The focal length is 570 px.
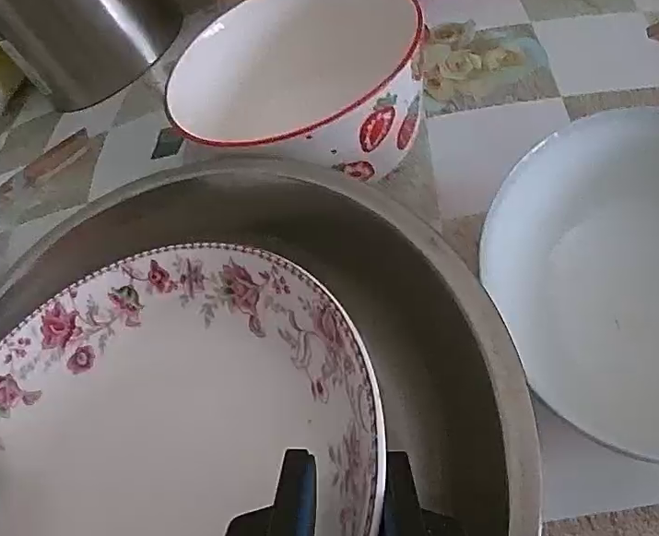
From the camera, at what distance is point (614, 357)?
163 mm

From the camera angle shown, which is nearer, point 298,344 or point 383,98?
point 298,344

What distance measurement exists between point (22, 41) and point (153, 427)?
30.6 cm

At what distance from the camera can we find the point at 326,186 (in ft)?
0.594

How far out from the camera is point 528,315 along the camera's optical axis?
16.0 cm

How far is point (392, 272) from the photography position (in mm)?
161

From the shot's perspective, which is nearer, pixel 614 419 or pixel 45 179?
pixel 614 419

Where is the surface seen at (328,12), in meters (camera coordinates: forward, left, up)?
(0.253, 0.001, 0.123)

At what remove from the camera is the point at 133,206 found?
21.1 cm

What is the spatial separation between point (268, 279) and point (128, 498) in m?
0.087

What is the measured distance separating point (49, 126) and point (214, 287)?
0.295 meters

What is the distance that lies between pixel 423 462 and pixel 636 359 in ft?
0.269

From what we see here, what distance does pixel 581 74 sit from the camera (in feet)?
0.818

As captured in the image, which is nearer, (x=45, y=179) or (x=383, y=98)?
(x=383, y=98)

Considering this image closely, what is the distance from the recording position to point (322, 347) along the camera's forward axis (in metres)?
0.156

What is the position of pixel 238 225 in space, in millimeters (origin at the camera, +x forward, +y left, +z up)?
(199, 32, 15)

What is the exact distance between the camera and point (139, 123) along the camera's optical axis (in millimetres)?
342
